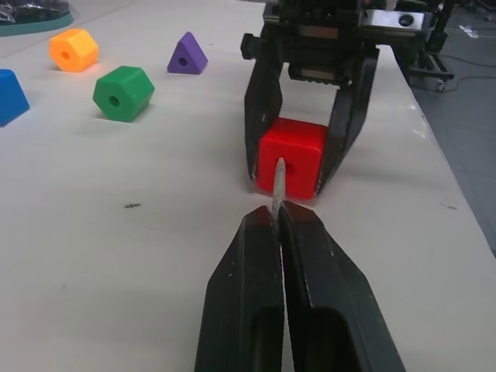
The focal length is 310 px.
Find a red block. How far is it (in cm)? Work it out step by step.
Position in the image: (291, 155)
Edges: (258, 152), (321, 164)
Apparent size = sqrt((321 - 258)^2 + (164 - 152)^2) = 64 px
Physical size ≈ 3.0 cm
Depth = focal length * physical size / apparent size = 310 * 3.0 / 64 = 14.5 cm
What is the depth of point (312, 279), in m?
0.064
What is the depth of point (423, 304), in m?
0.115
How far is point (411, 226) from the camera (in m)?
0.145
